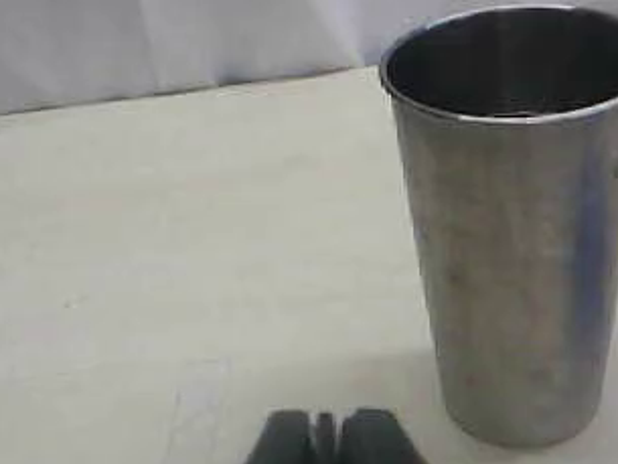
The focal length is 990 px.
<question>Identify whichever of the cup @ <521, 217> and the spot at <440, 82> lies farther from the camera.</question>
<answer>The spot at <440, 82>.</answer>
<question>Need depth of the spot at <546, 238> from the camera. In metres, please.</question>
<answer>0.308 metres.</answer>
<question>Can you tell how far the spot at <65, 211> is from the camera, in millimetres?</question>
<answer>586 millimetres.</answer>
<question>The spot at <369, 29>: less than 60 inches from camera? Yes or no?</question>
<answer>Yes.</answer>
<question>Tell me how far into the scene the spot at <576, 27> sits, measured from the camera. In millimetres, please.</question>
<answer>342 millimetres.</answer>
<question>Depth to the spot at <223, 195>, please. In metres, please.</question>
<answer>0.573 metres.</answer>
